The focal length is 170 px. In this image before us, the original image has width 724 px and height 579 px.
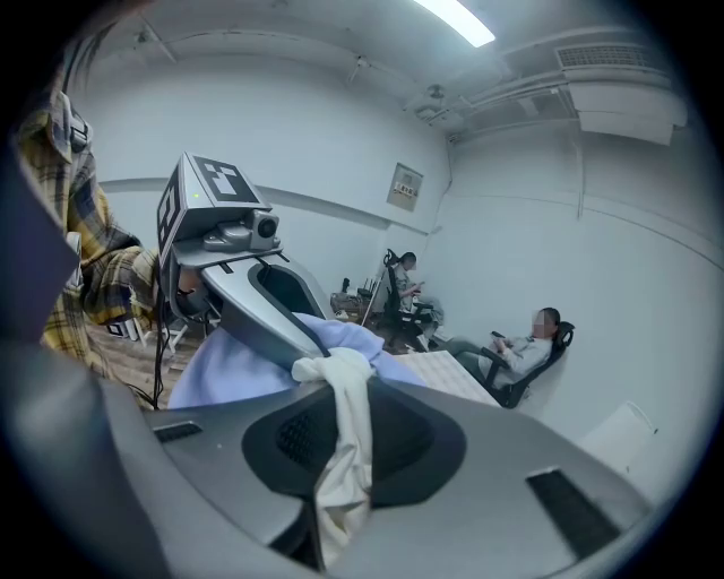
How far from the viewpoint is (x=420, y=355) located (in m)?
0.715

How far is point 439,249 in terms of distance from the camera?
1.956 meters

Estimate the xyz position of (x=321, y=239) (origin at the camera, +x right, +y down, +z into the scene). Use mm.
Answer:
(-398, -511, 1776)

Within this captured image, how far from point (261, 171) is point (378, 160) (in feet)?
3.785

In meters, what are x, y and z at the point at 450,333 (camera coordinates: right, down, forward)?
(0.992, 0.501, 1.688)

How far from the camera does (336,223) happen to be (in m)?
1.751

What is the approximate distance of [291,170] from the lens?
135.2cm

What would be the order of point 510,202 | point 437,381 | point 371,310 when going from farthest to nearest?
point 371,310 > point 510,202 > point 437,381

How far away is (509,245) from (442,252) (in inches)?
30.81

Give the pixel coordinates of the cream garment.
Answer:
(345, 446)

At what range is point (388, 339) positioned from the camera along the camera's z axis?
1805 mm

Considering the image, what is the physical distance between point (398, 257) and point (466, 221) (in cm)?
89.6

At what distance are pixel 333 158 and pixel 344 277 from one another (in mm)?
1286

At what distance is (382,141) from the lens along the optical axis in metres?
1.464

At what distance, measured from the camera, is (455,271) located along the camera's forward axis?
1.727 meters

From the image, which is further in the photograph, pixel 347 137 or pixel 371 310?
pixel 371 310

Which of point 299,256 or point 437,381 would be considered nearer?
point 437,381

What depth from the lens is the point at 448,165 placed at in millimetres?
1764
